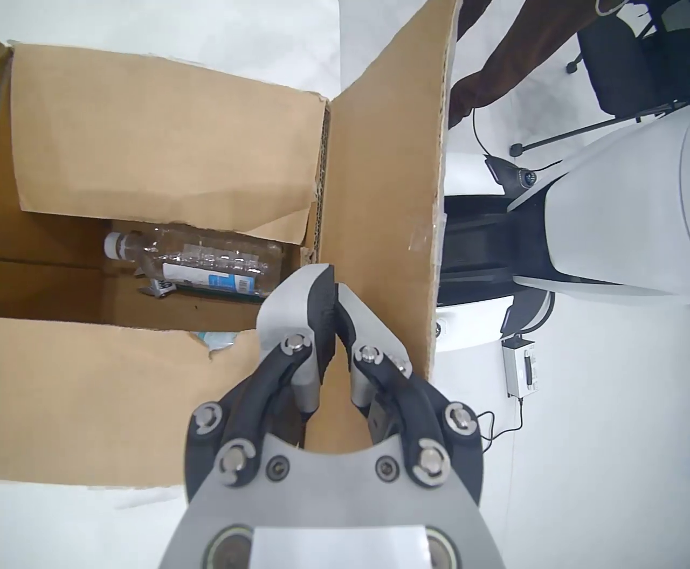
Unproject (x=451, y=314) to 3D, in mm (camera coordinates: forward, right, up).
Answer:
(705, 322, -76)

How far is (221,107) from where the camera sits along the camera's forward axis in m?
0.175

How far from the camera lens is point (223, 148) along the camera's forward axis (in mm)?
177

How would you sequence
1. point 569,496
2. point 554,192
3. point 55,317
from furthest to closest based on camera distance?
point 569,496
point 554,192
point 55,317

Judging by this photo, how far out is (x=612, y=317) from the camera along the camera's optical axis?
132.1cm

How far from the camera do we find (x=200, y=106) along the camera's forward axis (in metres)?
0.172

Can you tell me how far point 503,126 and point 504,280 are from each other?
93.8 centimetres

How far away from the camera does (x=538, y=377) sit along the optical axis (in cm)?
121.3

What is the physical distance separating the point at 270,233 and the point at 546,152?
5.421 ft

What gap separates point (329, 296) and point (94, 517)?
463 millimetres

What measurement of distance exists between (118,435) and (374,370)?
19.0 centimetres

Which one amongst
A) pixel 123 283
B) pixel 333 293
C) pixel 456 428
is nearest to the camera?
pixel 456 428

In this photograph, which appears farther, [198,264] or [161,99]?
[198,264]

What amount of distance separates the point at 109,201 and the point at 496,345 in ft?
4.532

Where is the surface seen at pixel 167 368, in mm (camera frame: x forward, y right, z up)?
(171, -114, -56)

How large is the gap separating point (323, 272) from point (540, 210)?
68.2 cm

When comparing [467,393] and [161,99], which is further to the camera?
[467,393]

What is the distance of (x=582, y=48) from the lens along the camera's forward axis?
816 mm

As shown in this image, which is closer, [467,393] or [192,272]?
[192,272]

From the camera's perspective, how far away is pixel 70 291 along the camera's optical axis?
0.262m

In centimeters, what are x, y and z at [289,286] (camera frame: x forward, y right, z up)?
(10.9, -1.9, 0.0)

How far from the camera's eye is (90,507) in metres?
0.292

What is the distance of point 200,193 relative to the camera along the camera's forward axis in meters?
0.181
